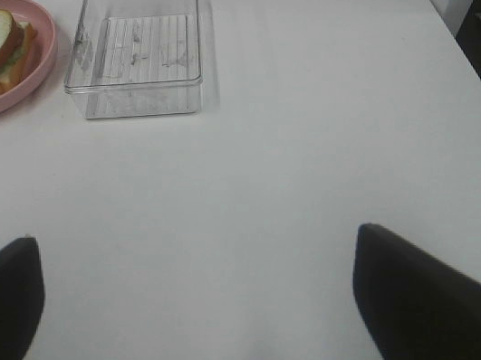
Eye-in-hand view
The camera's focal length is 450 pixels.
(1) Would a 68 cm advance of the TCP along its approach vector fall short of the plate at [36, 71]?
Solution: no
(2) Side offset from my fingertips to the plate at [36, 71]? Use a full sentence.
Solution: The horizontal offset in the image from the tool tip to the plate at [36, 71] is 15 cm left.
